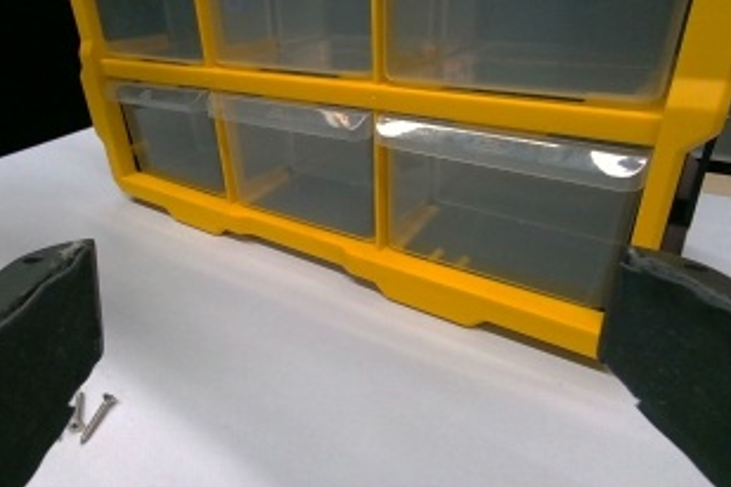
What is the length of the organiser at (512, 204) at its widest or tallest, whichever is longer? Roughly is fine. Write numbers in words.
Eleven centimetres.
